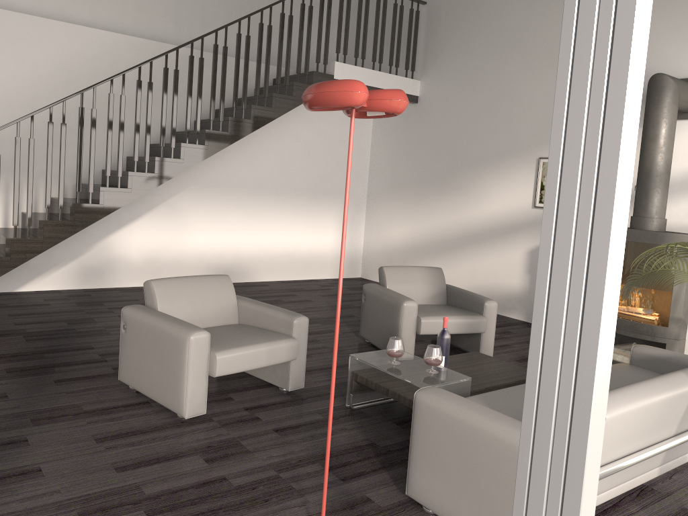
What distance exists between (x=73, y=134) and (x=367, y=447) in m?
5.26

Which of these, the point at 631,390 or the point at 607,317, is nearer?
the point at 607,317

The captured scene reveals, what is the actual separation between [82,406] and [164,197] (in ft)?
13.9

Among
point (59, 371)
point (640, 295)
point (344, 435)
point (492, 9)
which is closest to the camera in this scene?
point (344, 435)

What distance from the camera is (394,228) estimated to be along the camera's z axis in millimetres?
8890

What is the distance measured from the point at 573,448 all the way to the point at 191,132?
21.1 ft

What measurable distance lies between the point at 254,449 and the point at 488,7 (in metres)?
6.35

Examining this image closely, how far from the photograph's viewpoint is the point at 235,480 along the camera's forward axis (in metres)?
2.82

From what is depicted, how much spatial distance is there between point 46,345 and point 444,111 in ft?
18.5

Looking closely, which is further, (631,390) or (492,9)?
(492,9)

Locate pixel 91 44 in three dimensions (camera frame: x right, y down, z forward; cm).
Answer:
(-287, -216, 677)

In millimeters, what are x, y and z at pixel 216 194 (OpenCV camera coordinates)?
(-1692, -535, 7872)

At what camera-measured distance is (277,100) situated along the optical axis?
716cm

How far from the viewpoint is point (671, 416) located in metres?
2.54

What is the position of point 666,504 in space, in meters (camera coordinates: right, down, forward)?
(1.57, 1.31, 2.90)

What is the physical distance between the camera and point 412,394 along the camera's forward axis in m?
3.47

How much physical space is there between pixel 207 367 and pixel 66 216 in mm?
3387

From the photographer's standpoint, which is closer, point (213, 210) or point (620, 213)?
point (620, 213)

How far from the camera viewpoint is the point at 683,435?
106 inches

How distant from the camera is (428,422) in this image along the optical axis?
2.61 metres

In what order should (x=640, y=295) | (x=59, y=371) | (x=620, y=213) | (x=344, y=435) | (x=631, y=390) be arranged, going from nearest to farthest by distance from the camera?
(x=620, y=213), (x=631, y=390), (x=344, y=435), (x=59, y=371), (x=640, y=295)

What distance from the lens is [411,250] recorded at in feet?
28.2

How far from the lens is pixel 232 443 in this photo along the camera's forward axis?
322cm
